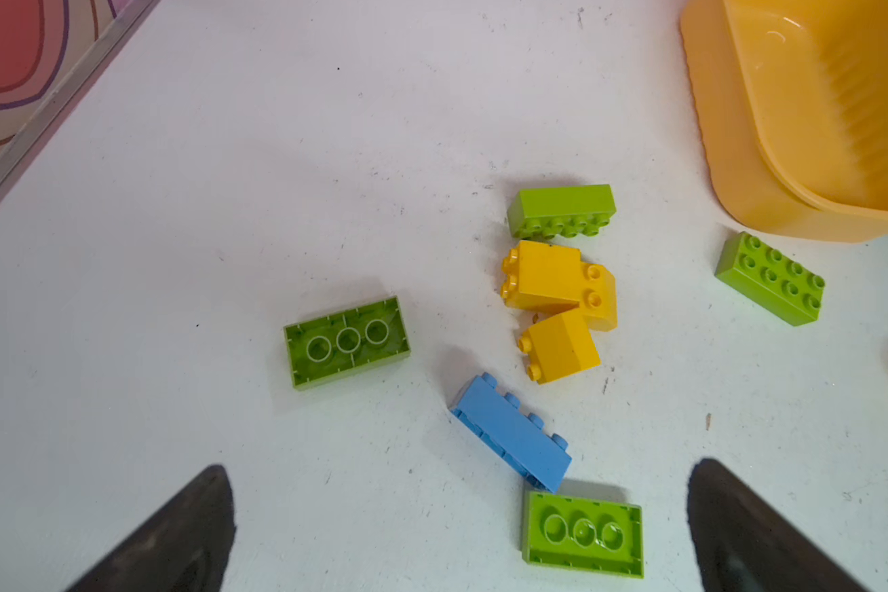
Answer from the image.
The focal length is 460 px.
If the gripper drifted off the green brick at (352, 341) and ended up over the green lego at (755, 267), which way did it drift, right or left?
Right.
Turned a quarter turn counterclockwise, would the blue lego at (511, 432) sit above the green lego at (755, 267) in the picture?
No.
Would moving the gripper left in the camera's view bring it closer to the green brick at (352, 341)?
Yes.
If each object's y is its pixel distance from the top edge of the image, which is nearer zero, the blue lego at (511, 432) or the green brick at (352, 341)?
The green brick.
